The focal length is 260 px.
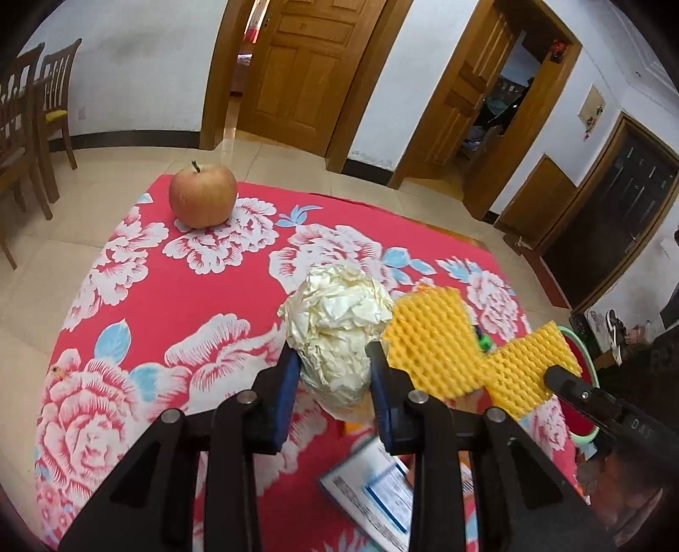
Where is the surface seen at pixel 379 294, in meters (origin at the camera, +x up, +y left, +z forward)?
(-0.006, -0.020, 0.122)

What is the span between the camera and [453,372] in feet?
0.490

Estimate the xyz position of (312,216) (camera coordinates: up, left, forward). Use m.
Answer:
(0.078, 0.029, 0.307)

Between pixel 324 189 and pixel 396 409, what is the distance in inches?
59.12

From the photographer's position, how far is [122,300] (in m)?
0.161

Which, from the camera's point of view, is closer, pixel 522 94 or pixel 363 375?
pixel 363 375

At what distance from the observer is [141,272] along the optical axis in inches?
7.23

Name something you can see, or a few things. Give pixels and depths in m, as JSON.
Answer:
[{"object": "crumpled cream paper ball", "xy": [335, 327], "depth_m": 0.099}, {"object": "red flowered tablecloth", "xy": [169, 297], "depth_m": 0.180}, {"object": "printed box", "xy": [374, 497], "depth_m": 0.114}, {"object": "apple", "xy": [203, 196], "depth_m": 0.205}]

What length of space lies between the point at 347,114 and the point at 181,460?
1.730 m

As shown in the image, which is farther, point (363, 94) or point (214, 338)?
point (363, 94)

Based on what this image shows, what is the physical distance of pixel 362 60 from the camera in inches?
46.75

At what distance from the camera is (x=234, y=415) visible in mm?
67

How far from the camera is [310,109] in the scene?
5.031 ft

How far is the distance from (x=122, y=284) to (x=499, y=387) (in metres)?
0.308

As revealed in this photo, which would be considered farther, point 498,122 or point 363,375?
point 498,122

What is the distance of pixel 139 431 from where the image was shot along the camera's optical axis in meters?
0.109

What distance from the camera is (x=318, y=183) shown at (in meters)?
1.490

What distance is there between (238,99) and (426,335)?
2960 mm
